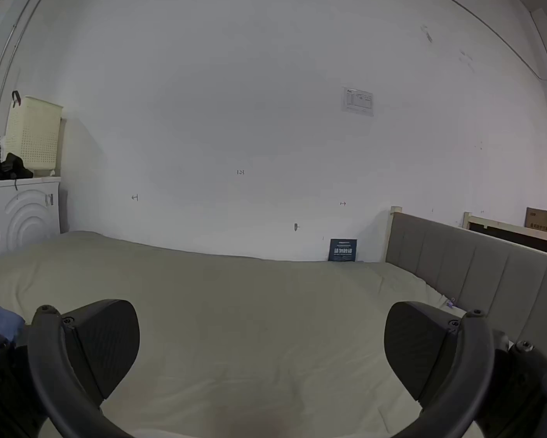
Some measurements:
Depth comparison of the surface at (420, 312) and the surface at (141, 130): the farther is the surface at (141, 130).
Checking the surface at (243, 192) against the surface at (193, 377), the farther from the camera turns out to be the surface at (243, 192).
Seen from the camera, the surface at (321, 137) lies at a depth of 119.2 cm.
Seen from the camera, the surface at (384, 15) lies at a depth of 105.1 cm.
